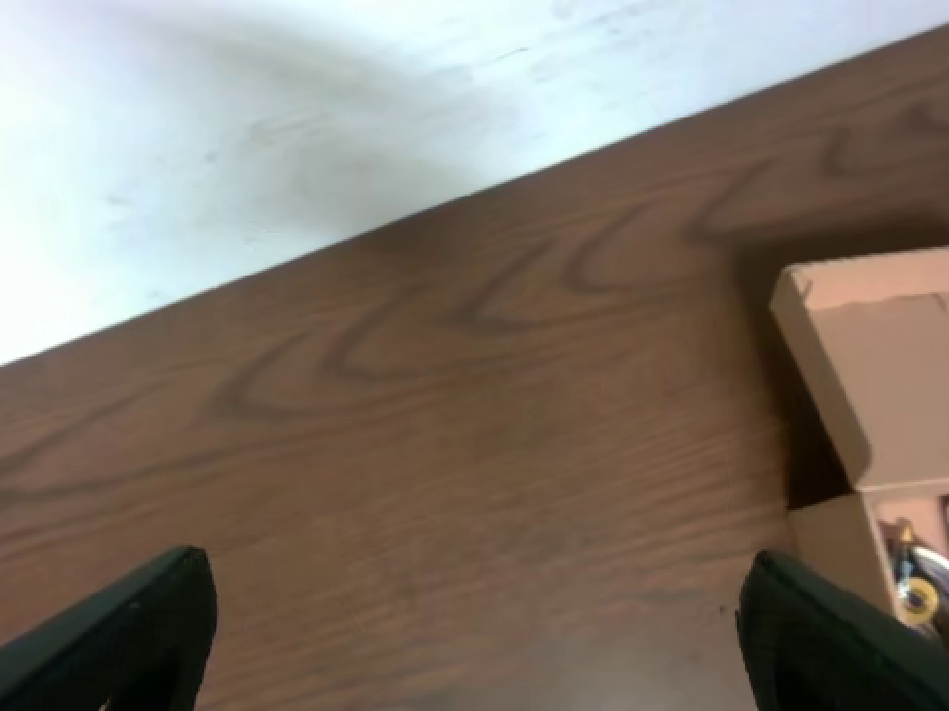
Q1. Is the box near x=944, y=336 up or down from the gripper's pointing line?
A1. down

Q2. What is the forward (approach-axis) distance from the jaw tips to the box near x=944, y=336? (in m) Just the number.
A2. 0.300

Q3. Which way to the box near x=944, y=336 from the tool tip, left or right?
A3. right

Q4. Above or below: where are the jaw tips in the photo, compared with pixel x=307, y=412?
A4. below

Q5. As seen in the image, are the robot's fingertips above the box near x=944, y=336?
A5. no

